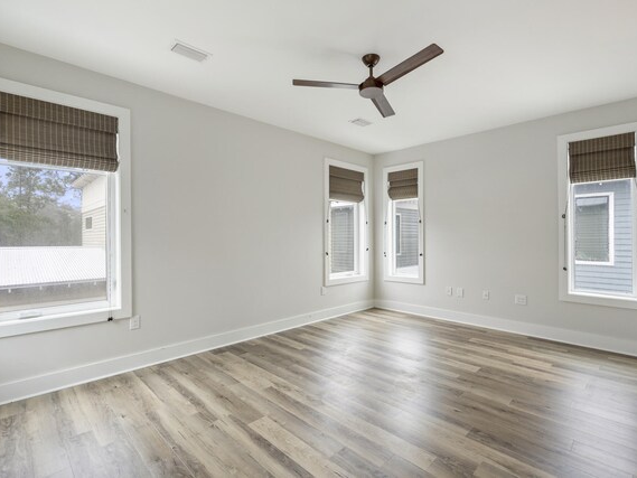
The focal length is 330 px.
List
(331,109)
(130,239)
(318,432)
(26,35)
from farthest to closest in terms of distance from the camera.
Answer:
(331,109), (130,239), (26,35), (318,432)

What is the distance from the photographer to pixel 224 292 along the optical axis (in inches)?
152

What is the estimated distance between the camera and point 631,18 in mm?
2140

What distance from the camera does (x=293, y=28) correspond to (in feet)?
7.70

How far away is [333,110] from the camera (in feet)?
12.5

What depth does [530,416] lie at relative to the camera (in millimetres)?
2210

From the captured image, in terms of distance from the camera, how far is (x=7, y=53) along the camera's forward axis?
262cm

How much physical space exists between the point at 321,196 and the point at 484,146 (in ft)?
7.69

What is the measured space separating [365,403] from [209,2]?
9.54 feet

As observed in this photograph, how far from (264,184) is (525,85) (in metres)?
3.00

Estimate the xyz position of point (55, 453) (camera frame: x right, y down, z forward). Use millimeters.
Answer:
(-1511, 1238, 1978)

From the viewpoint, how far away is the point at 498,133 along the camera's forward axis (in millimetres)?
4325

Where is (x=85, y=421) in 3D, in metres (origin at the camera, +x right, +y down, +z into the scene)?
(-1.57, 1.23, 2.31)

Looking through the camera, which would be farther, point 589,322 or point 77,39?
point 589,322

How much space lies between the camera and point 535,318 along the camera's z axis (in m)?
4.01

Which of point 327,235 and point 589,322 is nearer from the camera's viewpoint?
point 589,322

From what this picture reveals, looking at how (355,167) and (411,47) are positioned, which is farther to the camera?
(355,167)

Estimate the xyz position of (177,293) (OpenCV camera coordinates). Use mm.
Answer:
(-1447, 566, 3493)

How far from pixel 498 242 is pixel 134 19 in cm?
444

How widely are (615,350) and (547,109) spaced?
107 inches

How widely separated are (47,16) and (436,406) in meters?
3.77

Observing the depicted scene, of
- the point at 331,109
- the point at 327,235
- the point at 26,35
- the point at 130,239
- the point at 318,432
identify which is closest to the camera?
the point at 318,432

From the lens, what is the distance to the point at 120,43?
257cm
